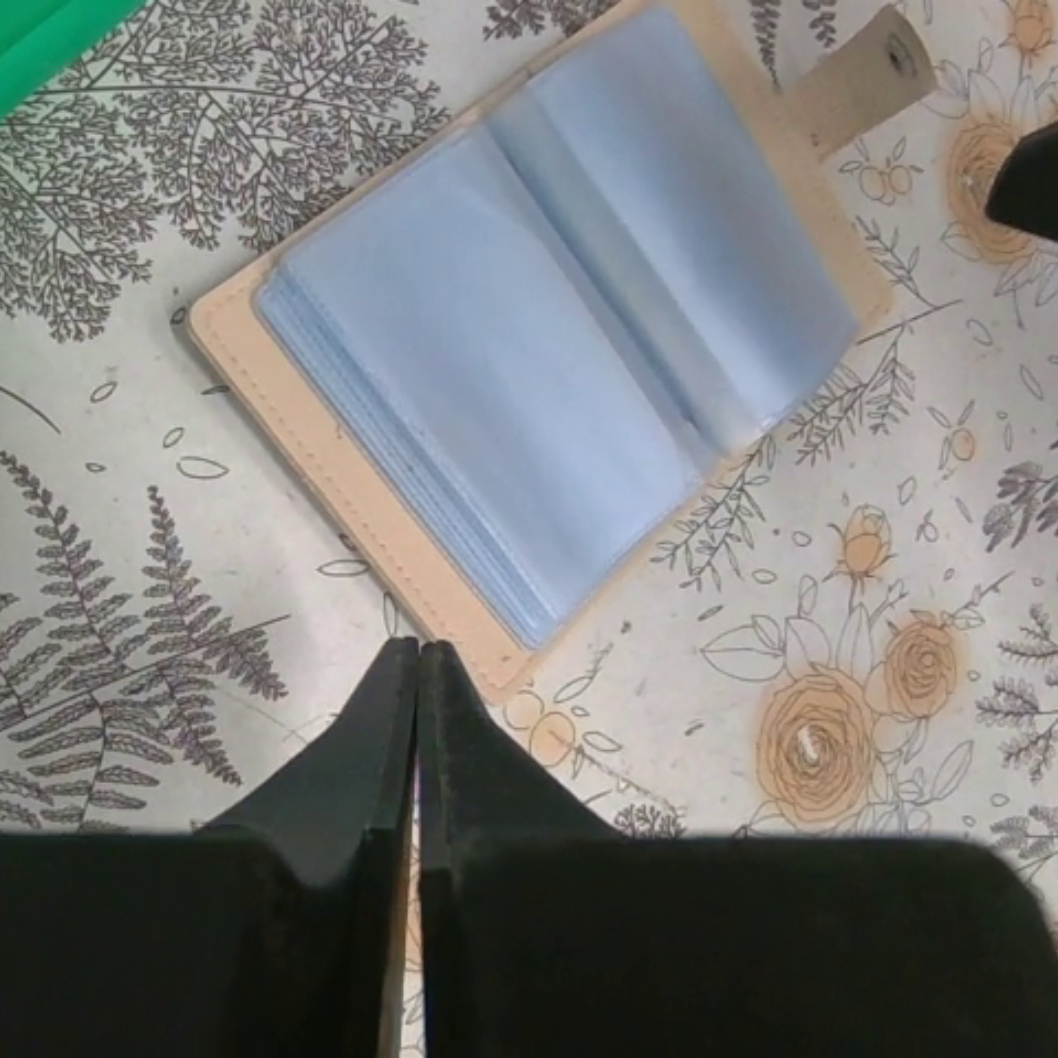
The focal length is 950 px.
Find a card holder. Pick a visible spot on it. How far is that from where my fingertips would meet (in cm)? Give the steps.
Where the fingertips would meet: at (420, 659), depth ≈ 14.9 cm
Card holder: at (530, 336), depth ≈ 20.8 cm
Forward = object depth − fingertip depth = 20.8 − 14.9 = 5.9 cm
Right of the fingertips ≈ 2.3 cm
Down from the fingertips ≈ -6.3 cm
Distance = √(forward² + right² + down²) = √(5.9² + 2.3² + (-6.3)²) = 8.9 cm
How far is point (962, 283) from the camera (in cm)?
26.9
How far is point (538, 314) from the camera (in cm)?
20.9
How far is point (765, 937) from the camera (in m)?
0.031
